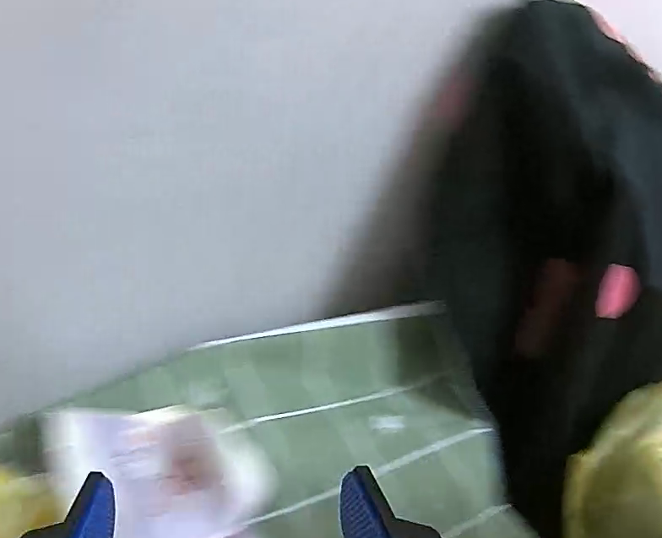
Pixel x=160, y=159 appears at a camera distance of 212 mm.
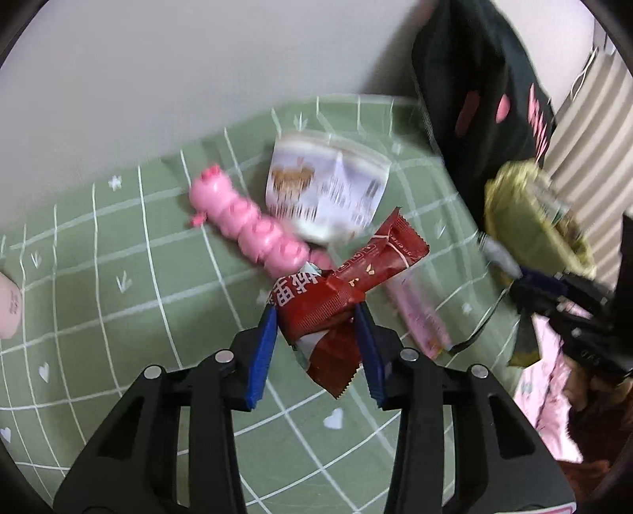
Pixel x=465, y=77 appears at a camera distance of 188 mm.
